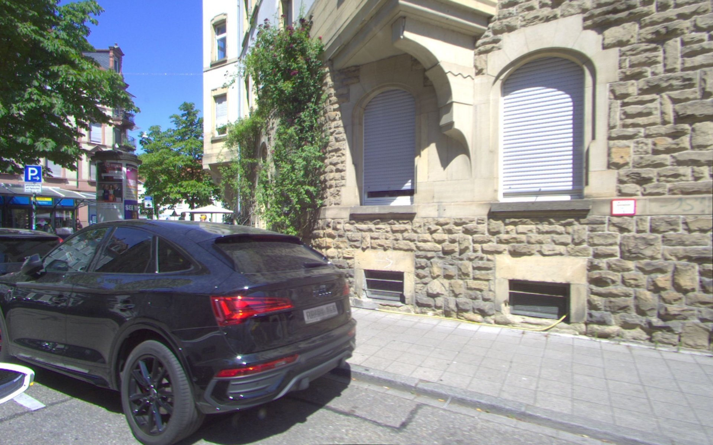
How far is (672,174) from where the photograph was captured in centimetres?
445

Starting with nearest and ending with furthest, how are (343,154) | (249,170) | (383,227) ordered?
1. (383,227)
2. (343,154)
3. (249,170)

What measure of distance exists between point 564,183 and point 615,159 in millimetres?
666

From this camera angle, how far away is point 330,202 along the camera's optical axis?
702 cm

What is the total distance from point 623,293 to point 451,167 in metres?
2.82

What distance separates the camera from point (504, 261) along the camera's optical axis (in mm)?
5404

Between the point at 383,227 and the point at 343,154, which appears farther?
the point at 343,154

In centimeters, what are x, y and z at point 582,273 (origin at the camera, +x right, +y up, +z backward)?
(302, -56, -488)

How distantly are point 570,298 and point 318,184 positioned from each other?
4771 millimetres

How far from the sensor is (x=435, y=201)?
598 cm

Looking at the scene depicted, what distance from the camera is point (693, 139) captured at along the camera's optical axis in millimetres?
4382

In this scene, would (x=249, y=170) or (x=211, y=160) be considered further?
(x=211, y=160)

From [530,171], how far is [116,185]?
14318 millimetres

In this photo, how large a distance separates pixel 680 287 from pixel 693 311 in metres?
0.29

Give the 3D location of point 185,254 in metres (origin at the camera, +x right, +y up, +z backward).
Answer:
(-1.29, -0.18, -2.75)

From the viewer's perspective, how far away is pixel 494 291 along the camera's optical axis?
546 centimetres

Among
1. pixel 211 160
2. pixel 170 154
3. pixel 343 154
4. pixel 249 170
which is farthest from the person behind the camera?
pixel 170 154

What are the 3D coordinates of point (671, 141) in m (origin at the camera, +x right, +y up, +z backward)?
(3.84, 1.03, -4.44)

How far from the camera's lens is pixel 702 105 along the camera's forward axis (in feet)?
14.0

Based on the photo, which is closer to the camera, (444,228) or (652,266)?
(652,266)

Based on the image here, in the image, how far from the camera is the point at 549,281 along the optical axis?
200 inches

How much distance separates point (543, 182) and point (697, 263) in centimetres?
197

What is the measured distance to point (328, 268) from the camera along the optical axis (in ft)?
10.9
